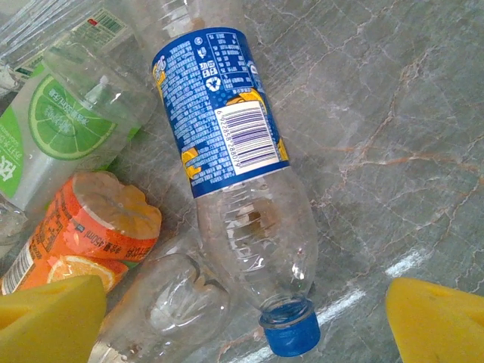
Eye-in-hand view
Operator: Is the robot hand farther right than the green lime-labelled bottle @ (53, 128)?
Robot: Yes.
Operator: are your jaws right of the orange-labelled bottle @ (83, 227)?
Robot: Yes.
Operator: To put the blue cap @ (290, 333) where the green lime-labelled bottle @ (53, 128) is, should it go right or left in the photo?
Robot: left
